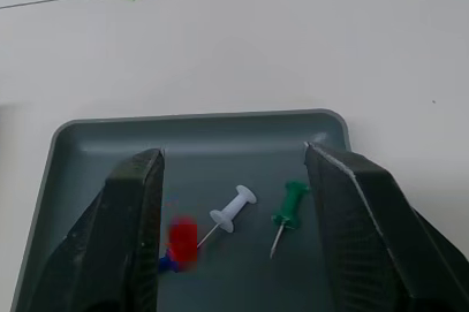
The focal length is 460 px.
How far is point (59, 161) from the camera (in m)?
0.161
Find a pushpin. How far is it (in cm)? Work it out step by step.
Location: (224, 217)
Opposite edges: (197, 245), (250, 192)
Apparent size = √((250 - 197)² + (245 - 192)²) = 75 px
Physical size ≈ 2.4 cm
Distance = focal length × physical size / apparent size = 460 × 2.4 / 75 = 14.7 cm
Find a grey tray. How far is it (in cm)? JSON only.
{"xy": [234, 147], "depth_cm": 16.0}
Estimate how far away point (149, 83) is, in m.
0.185
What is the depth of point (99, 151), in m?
0.166
